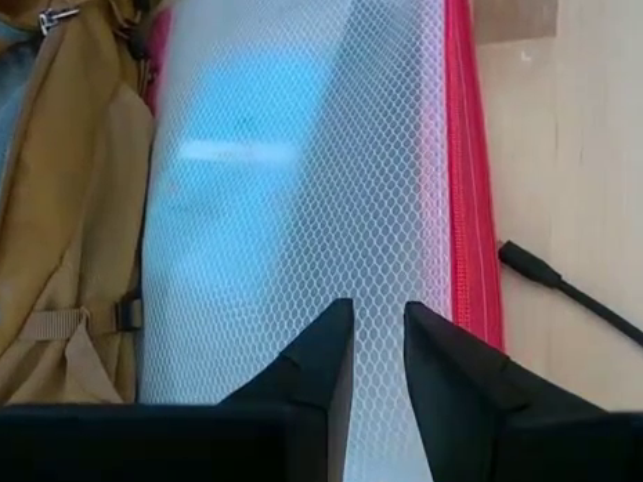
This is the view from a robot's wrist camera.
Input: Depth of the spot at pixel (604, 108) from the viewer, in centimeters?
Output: The camera is 21.7 cm from the spot at pixel (604, 108).
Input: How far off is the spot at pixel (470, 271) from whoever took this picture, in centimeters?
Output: I'd say 18.0 cm.
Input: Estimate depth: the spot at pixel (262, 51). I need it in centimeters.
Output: About 27.0 cm from the camera.
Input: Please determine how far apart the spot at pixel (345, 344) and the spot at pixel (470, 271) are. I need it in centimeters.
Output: approx 11.3 cm
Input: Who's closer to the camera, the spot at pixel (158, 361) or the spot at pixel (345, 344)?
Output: The spot at pixel (345, 344) is in front.
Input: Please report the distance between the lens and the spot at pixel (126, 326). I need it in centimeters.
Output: Somewhere near 24.9 cm.
